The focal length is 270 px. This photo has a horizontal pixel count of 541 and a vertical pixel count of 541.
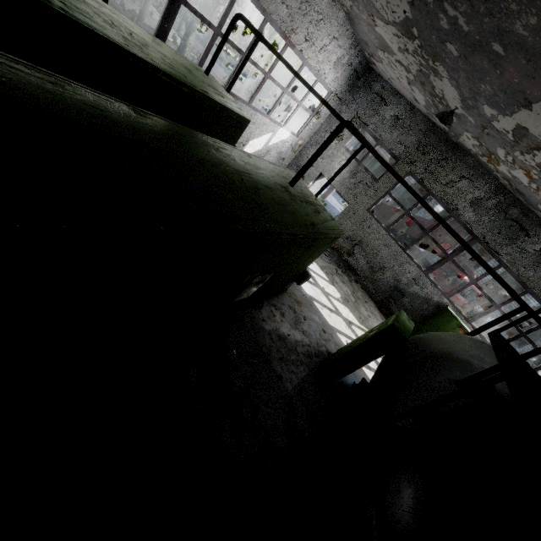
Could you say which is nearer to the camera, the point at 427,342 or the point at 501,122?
the point at 427,342

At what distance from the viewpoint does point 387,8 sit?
6777 mm

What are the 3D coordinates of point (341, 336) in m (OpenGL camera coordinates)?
(2.41, -2.26, -9.23)

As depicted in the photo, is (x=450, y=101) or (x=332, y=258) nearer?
(x=450, y=101)

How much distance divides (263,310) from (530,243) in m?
10.7

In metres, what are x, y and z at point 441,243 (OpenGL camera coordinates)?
(11.69, 1.88, -18.47)

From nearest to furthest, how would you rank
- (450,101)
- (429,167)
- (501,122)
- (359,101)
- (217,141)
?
(217,141), (501,122), (450,101), (429,167), (359,101)

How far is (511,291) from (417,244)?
1710cm

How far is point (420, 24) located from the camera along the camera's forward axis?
6086 mm

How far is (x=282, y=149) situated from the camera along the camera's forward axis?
13953 mm

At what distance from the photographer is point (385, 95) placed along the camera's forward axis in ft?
40.6

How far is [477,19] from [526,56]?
1.03 meters

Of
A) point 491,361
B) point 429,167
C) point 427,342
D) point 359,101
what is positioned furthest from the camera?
point 359,101

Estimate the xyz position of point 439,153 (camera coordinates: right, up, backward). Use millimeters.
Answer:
(7165, 4974, -11492)

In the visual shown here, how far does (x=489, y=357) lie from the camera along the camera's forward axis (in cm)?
530

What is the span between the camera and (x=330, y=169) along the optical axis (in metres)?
14.1

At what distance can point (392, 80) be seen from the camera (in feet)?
37.7

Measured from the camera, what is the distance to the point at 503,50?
15.1 ft

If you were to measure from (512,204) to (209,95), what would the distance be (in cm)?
1162

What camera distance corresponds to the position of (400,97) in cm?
1205

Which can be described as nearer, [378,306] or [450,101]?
[450,101]

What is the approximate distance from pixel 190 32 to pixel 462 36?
12.6 meters

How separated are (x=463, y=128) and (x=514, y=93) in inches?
175
